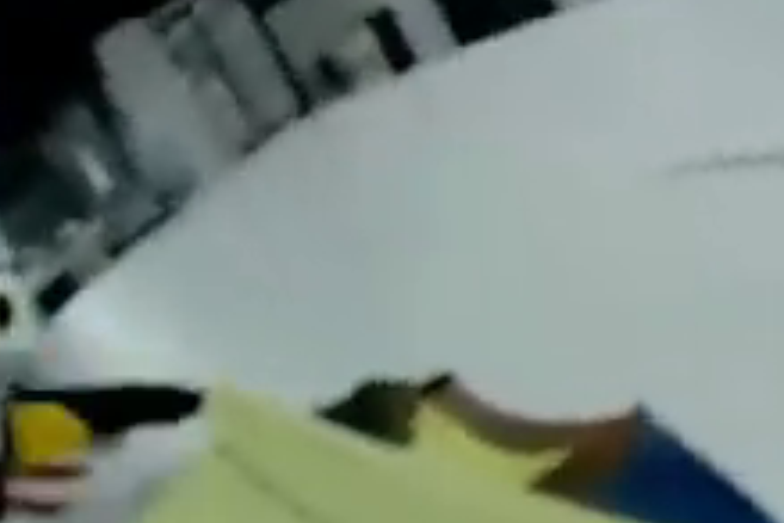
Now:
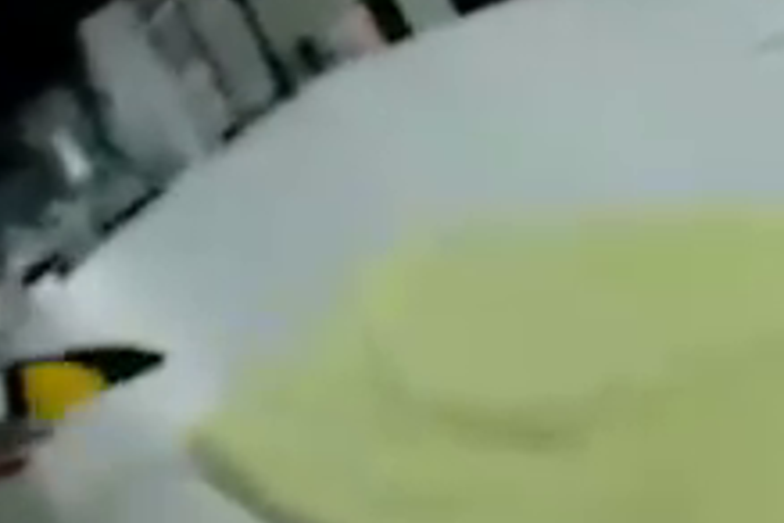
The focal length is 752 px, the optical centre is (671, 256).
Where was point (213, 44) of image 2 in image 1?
[230, 61]
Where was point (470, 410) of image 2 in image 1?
out of view
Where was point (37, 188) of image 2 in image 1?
[57, 203]
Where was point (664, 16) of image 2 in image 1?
[604, 92]
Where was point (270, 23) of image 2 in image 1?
[287, 40]
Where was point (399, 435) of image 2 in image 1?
out of view
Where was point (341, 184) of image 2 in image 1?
[236, 302]
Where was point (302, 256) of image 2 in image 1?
hidden
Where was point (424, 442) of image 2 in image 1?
out of view
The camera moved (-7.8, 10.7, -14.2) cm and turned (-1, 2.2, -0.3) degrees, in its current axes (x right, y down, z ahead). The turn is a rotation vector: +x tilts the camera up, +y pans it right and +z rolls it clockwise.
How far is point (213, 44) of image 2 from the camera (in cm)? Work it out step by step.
Same point in image 1: (230, 61)
Lens distortion: too large to triangulate
Estimated depth ≈ 541.9 cm
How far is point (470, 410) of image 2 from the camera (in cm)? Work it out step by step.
Same point in image 1: out of view, so can't triangulate
Estimated depth ≈ 30.8 cm
